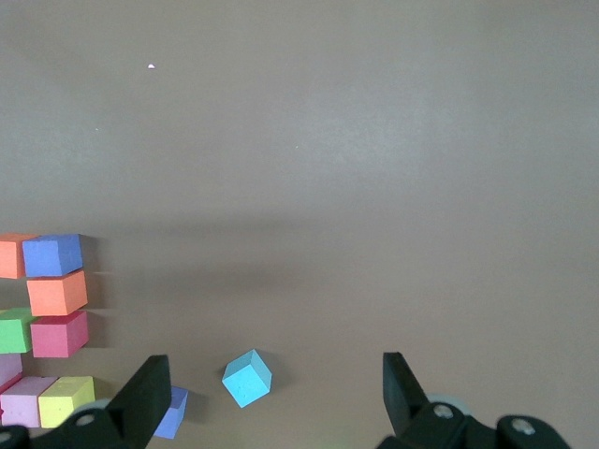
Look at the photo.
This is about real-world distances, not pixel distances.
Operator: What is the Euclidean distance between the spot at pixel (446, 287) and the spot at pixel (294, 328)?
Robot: 11.2 in
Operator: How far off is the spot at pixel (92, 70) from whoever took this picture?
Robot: 23.5 in
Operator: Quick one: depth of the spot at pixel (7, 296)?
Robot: 25.9 in
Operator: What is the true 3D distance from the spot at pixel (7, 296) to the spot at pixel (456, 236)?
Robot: 32.1 in
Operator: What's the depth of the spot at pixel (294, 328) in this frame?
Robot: 26.0 in
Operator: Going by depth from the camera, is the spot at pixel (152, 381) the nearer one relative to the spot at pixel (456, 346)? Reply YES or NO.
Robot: YES
